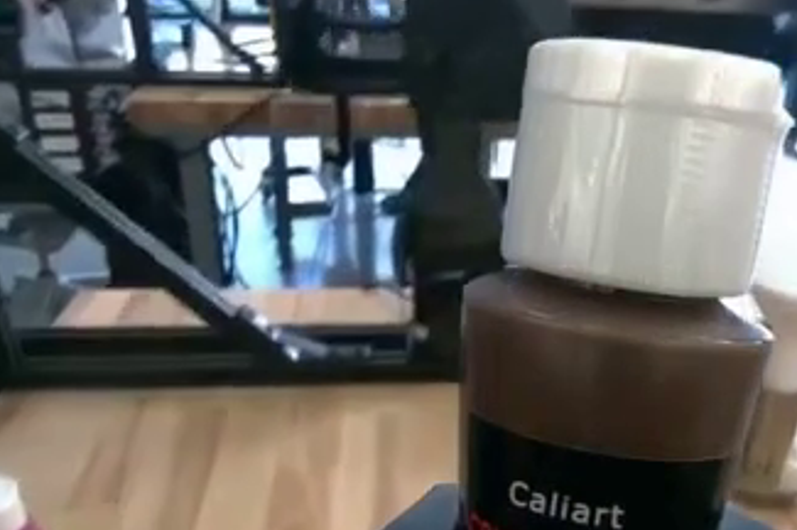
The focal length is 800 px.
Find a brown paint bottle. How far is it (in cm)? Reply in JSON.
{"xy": [614, 359], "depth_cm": 7.4}
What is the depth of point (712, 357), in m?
0.075
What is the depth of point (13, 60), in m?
1.519
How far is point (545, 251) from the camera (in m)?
0.078
